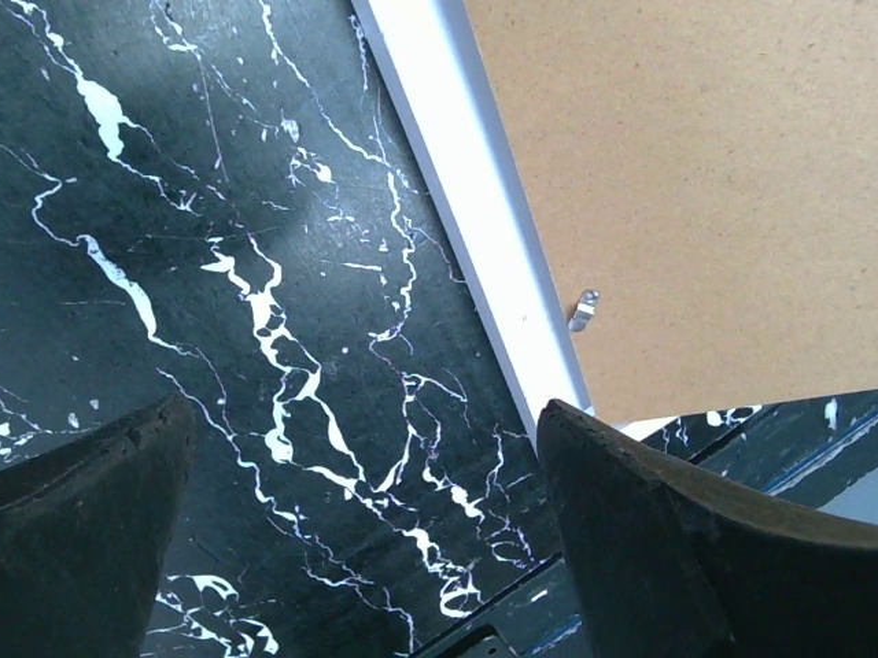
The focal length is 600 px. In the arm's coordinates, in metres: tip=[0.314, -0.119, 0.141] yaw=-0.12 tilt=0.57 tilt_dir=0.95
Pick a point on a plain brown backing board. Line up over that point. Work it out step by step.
Plain brown backing board: pixel (737, 129)
Spot straight below the gripper: (283, 275)
Offset right in the image ≈ 0.153 m
Offset up in the image ≈ 0.063 m
Image right, in the arm's axes = (cos(yaw), sin(yaw)) = (cos(-0.12), sin(-0.12)) = (0.993, -0.120)
Image up, in the arm's axes = (-sin(yaw), cos(yaw)) = (0.120, 0.993)
Move = offset right * image right + offset up * image up = 0.153 * (0.993, -0.120) + 0.063 * (0.120, 0.993) = (0.159, 0.044) m
Target = tip + move = (0.314, -0.119) + (0.159, 0.044) = (0.473, -0.075) m
Length of the move = sqrt(0.159^2 + 0.044^2) = 0.165 m
Lined up before moving (within 0.02 m)? 0.165 >= 0.02, so no
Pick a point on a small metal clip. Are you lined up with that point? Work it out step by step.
Small metal clip: pixel (587, 300)
Spot straight below the gripper: (283, 275)
Offset right in the image ≈ 0.134 m
Offset up in the image ≈ -0.014 m
Image right, in the arm's axes = (cos(yaw), sin(yaw)) = (cos(-0.12), sin(-0.12)) = (0.993, -0.120)
Image up, in the arm's axes = (-sin(yaw), cos(yaw)) = (0.120, 0.993)
Move = offset right * image right + offset up * image up = 0.134 * (0.993, -0.120) + (-0.014) * (0.120, 0.993) = (0.131, -0.030) m
Target = tip + move = (0.314, -0.119) + (0.131, -0.030) = (0.445, -0.149) m
Length of the move = sqrt(0.131^2 + (-0.030)^2) = 0.134 m
Lined up (within 0.02 m)? 0.134 >= 0.02, so no
